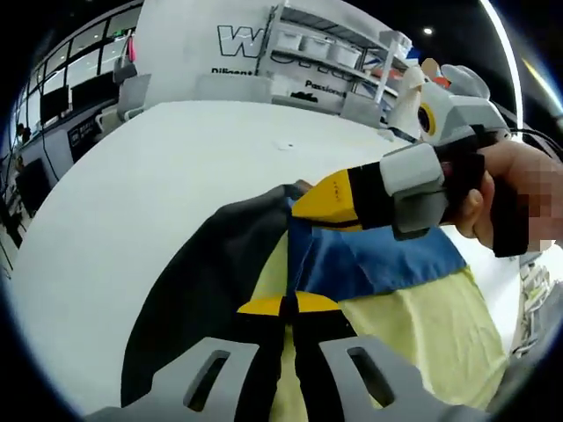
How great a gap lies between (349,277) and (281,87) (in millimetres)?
2058

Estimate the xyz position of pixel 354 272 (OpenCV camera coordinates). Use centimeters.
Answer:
(6.0, 5.4, 15.0)

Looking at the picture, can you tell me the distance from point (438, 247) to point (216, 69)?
2.598 m

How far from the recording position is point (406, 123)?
1.113 meters

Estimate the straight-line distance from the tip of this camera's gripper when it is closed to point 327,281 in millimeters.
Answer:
38

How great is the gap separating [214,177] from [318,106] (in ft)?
6.787

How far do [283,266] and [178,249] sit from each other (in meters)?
0.092

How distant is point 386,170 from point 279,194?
0.127 meters

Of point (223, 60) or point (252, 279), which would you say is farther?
point (223, 60)

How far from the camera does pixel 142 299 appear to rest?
0.096 metres

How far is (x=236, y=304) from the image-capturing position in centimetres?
10.8

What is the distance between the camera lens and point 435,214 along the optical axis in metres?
0.077

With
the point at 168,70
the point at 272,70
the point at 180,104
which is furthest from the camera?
the point at 272,70

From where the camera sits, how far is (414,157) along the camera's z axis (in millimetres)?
75

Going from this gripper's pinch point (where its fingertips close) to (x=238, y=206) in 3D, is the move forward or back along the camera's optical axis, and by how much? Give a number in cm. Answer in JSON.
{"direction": "forward", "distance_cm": 2.8}

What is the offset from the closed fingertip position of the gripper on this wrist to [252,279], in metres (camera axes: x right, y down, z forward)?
(-0.021, -0.002, 0.001)

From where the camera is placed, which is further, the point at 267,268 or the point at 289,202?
the point at 289,202

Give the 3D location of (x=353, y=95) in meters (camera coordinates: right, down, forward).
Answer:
(0.771, -1.320, 1.744)

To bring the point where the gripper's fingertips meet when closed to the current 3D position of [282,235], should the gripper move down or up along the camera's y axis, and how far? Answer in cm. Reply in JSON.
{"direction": "up", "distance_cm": 2.9}

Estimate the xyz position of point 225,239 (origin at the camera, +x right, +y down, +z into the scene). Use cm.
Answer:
(-4.4, 2.1, 13.0)

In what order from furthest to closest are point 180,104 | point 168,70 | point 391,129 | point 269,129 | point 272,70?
point 272,70, point 168,70, point 391,129, point 180,104, point 269,129

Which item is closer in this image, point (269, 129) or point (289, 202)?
point (289, 202)

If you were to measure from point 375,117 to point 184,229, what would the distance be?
244.4 cm

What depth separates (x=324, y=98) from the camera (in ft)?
7.838

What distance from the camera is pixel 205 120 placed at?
442 millimetres

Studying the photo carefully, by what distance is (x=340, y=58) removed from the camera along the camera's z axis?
1.459 m

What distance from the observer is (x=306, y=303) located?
0.094 metres
